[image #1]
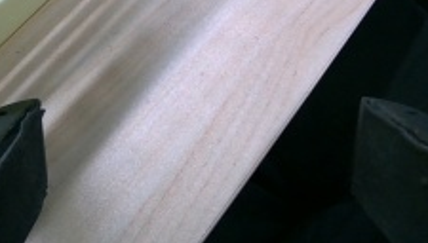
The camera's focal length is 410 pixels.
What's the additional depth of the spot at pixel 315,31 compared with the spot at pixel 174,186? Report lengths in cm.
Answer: Taking the spot at pixel 174,186 as the reference, the spot at pixel 315,31 is farther away by 2.3cm.
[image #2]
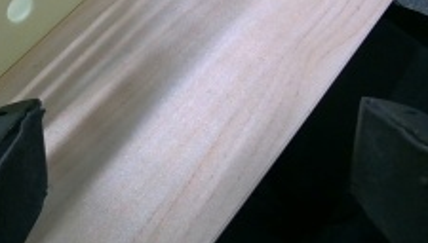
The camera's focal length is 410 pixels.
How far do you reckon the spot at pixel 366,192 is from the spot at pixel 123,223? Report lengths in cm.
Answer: The spot at pixel 366,192 and the spot at pixel 123,223 sit about 6.2cm from each other.
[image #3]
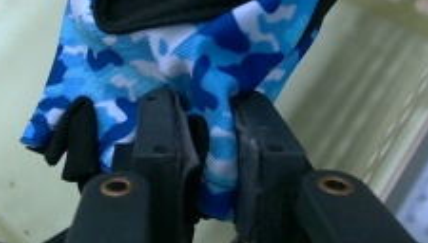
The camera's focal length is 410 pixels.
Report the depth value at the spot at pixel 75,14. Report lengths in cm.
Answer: Looking through the camera, the spot at pixel 75,14 is about 9.7cm away.
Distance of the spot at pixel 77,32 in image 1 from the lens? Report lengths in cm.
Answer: Along the camera's viewing axis, the spot at pixel 77,32 in image 1 is 12.3cm out.
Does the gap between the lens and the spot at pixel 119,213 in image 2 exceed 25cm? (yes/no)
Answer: no
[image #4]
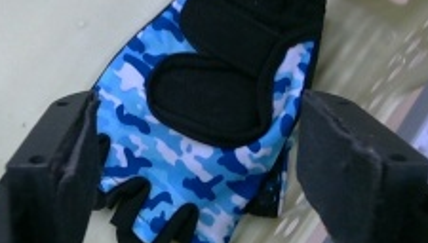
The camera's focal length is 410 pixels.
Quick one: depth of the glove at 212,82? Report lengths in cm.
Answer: From where the picture was taken, the glove at 212,82 is about 18.2cm away.
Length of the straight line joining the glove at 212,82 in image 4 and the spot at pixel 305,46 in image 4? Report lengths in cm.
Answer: The segment joining the glove at 212,82 in image 4 and the spot at pixel 305,46 in image 4 has a length of 4.2cm.
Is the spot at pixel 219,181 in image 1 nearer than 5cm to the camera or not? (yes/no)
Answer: no
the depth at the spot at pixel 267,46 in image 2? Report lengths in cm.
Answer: The camera sees the spot at pixel 267,46 in image 2 at a depth of 14.1cm.
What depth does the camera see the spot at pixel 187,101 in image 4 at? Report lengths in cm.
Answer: From the lens, the spot at pixel 187,101 in image 4 is about 18.0cm away.
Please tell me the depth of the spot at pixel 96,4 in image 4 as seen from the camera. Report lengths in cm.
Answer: The z-distance from the camera to the spot at pixel 96,4 in image 4 is 21.5cm.
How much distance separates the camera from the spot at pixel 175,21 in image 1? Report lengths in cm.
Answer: From where the picture was taken, the spot at pixel 175,21 in image 1 is about 12.9cm away.
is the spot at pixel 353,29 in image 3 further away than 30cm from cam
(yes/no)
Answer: no
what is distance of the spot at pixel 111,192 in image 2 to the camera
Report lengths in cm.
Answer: The camera's distance to the spot at pixel 111,192 in image 2 comes out to 11.5cm.
